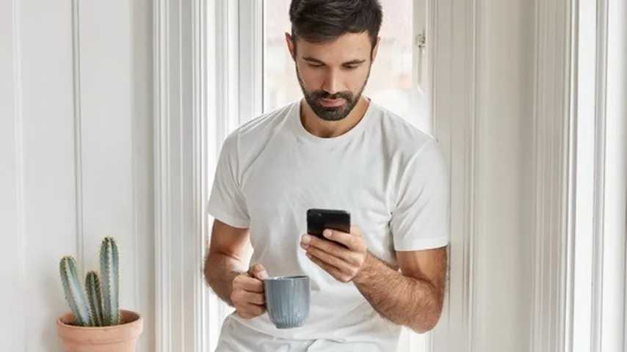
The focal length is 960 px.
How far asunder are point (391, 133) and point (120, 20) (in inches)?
32.5

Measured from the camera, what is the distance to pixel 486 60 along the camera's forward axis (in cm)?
209

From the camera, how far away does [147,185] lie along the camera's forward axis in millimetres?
2553

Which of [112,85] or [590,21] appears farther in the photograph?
[112,85]

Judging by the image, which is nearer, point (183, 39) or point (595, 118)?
point (595, 118)

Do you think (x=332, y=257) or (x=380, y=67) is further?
(x=380, y=67)

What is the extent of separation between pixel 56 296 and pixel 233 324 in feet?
1.81

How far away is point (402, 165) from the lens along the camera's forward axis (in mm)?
2158

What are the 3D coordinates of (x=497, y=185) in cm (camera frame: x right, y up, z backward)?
(41, -2, -212)

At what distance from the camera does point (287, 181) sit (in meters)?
2.22

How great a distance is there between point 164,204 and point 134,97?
0.30 meters

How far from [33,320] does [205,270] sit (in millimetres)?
512

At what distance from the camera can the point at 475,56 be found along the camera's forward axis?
210 cm

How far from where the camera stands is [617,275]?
1.93 m

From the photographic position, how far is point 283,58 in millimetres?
2518

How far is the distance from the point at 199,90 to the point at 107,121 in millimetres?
282

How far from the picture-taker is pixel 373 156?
218cm

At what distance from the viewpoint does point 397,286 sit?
6.80 feet

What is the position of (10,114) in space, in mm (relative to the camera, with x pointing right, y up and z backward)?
(-779, 158, -2471)

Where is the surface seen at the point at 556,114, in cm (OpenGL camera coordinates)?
(49, 12, -193)

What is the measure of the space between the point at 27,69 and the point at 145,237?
21.0 inches
